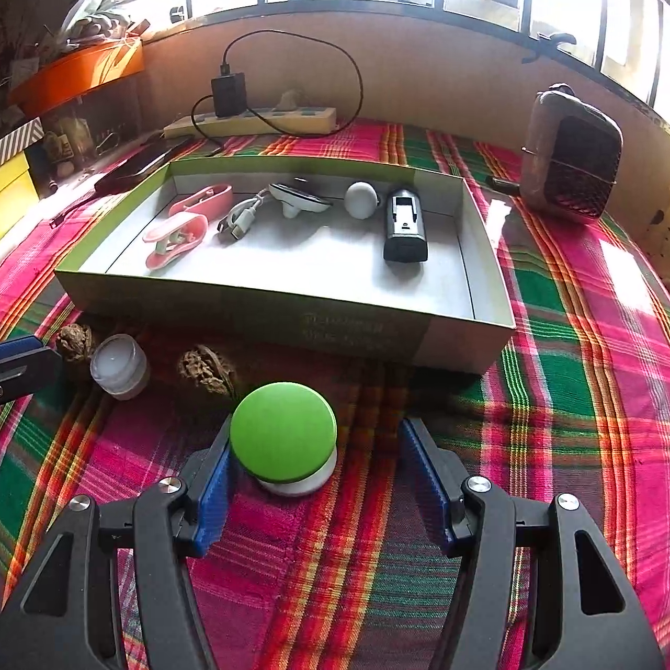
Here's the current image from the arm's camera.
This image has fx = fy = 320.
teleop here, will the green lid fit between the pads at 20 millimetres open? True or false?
False

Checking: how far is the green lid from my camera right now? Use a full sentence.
Along the camera's viewing axis, the green lid is 93 millimetres out.

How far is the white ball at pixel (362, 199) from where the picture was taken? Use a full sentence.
The white ball at pixel (362, 199) sits 201 millimetres from the camera.

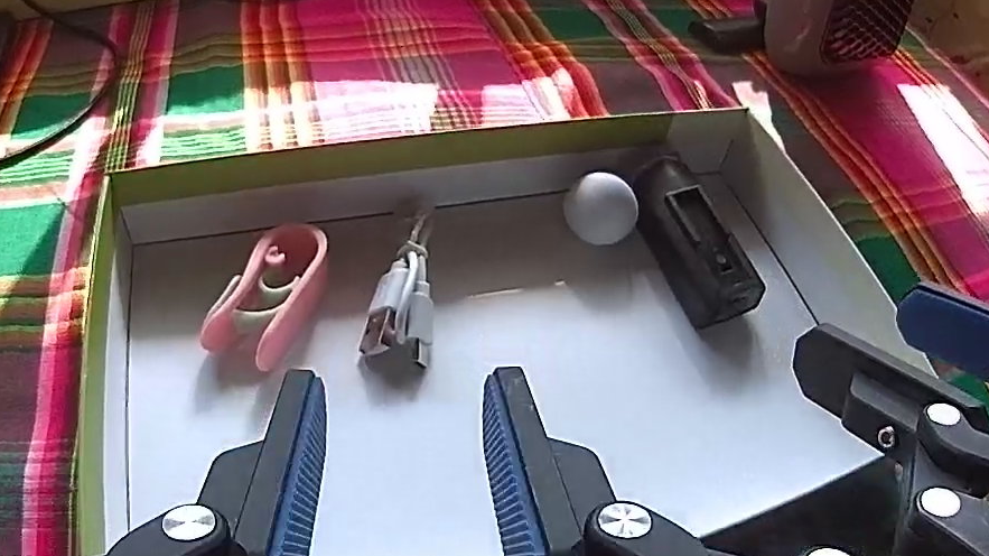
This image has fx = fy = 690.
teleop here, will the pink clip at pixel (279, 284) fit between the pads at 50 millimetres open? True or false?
True

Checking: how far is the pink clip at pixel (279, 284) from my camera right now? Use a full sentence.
Along the camera's viewing axis, the pink clip at pixel (279, 284) is 214 millimetres out.

